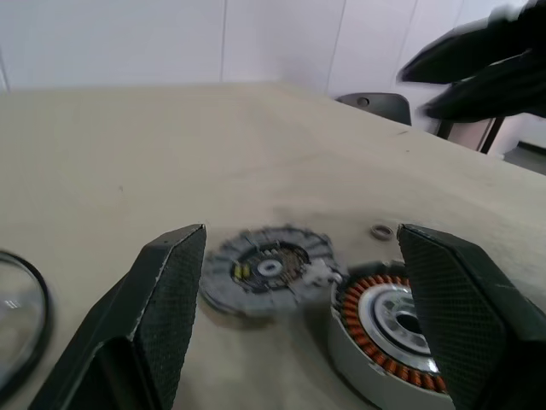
Input: What depth would a depth sensor at the camera report for the surface at (52, 347)? Roughly is fine.
Output: 14 cm
Input: What distance is the surface at (502, 298) from the camera at? Roughly is fine.
Output: 6 cm
Input: What distance separates the surface at (456, 102) from the camera? Roughly is fine.
Output: 18 cm
